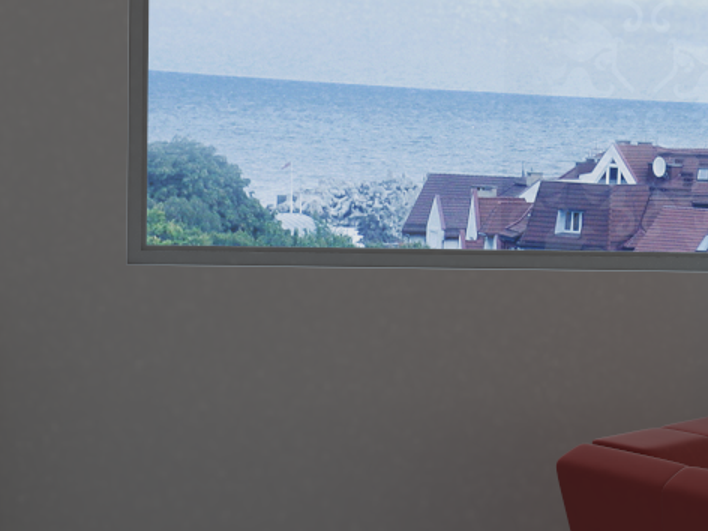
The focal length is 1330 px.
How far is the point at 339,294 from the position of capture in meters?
4.90

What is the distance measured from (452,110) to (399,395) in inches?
43.0

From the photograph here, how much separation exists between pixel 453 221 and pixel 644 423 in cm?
105

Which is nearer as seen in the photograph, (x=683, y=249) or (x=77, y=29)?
(x=77, y=29)

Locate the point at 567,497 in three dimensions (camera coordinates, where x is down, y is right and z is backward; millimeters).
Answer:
(667, 613, -3850)

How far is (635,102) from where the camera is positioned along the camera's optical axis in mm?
5159

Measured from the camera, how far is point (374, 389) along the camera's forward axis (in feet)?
16.2

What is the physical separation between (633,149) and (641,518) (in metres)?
1.88

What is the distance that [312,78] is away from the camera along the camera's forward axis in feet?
16.3

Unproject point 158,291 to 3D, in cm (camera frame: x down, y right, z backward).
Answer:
(10, -71, -480)

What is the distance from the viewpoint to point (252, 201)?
16.3 feet

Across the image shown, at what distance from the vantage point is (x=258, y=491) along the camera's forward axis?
4.89 meters

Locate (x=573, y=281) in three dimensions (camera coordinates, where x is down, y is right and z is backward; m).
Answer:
(0.06, 0.82, -5.02)

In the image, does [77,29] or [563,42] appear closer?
[77,29]

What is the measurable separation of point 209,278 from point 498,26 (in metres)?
1.45

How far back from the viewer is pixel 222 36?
4.93 metres

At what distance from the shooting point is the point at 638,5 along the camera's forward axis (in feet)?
16.9

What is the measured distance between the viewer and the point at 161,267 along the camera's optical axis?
15.8 feet

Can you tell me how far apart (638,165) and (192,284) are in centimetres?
177

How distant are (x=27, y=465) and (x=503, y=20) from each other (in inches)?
95.4
